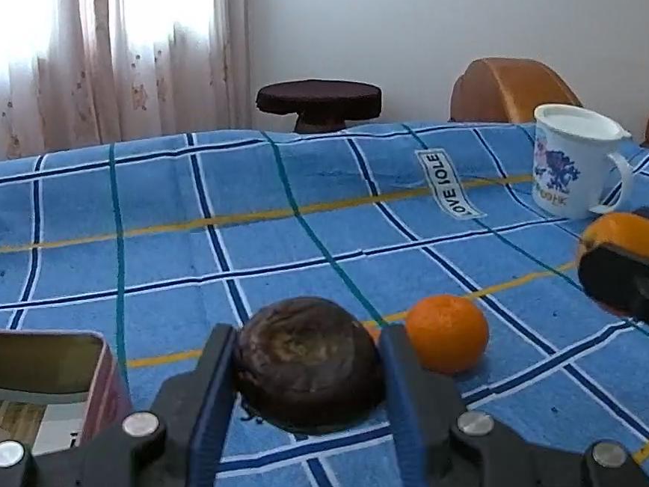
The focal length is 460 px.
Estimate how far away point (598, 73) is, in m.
2.119
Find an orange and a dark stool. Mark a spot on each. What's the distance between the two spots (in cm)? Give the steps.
Orange: pixel (448, 326), depth ≈ 22.2 cm
Dark stool: pixel (323, 103), depth ≈ 203.3 cm
Difference across the image ≈ 59.3 cm
Depth difference = 203.3 - 22.2 = 181.1 cm
Straight-line distance = √(difference across the image² + depth difference²) = √(59.3² + 181.1²) = 190.6 cm
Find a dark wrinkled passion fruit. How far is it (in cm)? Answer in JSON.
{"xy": [306, 363], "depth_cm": 10.2}
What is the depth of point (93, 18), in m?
1.273
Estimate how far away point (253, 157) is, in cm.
41.8
